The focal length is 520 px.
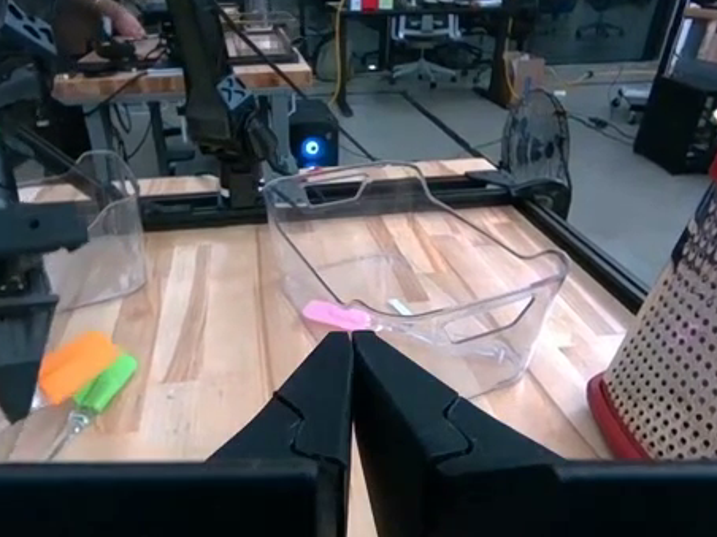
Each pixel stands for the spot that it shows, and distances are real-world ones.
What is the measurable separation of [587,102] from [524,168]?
7.783ft

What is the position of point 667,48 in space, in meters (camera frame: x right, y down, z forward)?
(2.085, -1.496, 3.676)

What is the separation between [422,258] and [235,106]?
270 mm

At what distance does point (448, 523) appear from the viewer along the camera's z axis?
0.054m

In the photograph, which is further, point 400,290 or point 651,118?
point 651,118

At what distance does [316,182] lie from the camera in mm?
553

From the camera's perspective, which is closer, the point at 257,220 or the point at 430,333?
the point at 430,333

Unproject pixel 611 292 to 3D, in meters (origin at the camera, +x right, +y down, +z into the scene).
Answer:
(0.252, 0.024, 0.537)

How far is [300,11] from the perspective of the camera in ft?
13.356

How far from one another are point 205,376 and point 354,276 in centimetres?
20.0

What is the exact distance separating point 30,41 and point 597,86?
513.9cm

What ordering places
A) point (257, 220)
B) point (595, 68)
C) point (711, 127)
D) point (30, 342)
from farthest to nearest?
point (595, 68) → point (711, 127) → point (257, 220) → point (30, 342)

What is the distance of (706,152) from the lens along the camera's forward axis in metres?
3.130

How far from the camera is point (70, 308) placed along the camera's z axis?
1.578 feet

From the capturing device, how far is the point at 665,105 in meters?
3.282

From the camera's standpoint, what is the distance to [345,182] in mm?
577

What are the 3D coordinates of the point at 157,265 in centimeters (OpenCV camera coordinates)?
(-22.5, -0.4, 56.2)

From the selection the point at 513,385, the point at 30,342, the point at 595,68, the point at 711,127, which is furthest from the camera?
the point at 595,68

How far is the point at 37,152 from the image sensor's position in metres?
0.558

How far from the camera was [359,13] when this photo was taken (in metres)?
3.622

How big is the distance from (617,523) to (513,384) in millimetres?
402

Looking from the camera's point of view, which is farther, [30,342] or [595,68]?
[595,68]

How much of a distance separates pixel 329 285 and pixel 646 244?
2278mm
